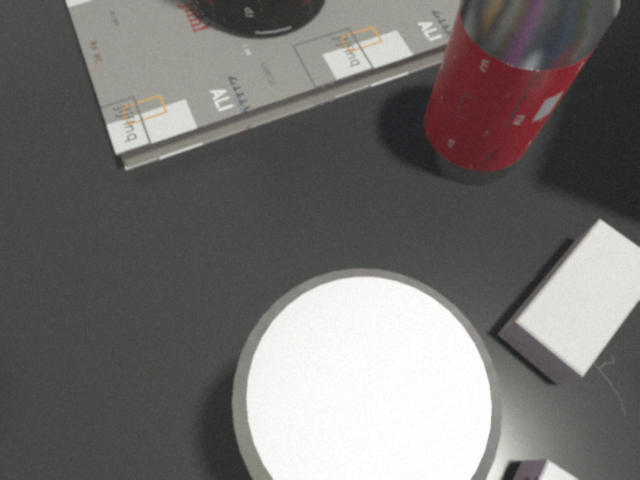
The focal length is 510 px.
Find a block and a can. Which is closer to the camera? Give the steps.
Block: at (578, 304), depth ≈ 23.1 cm
Can: at (366, 385), depth ≈ 12.2 cm
Depths: 12.2 < 23.1
Closer to the camera: can
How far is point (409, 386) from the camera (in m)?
0.122
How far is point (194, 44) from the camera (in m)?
0.305
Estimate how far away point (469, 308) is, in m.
0.257
